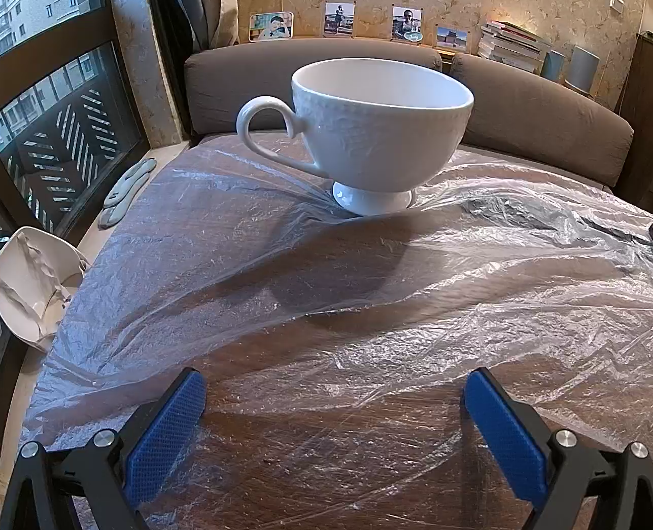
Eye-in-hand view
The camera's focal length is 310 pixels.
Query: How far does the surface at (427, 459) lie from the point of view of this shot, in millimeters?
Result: In this image, the depth of the surface at (427, 459) is roughly 89 millimeters.
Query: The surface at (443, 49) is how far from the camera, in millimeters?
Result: The surface at (443, 49) has a depth from the camera of 925 millimeters.
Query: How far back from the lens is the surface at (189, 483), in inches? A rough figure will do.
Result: The camera sees the surface at (189, 483) at a depth of 3 inches.
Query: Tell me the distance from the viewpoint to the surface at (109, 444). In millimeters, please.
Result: Measured from the camera, the surface at (109, 444) is 57 millimeters away.
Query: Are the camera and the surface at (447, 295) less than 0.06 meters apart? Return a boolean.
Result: False
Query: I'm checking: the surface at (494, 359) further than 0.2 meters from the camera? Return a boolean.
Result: False
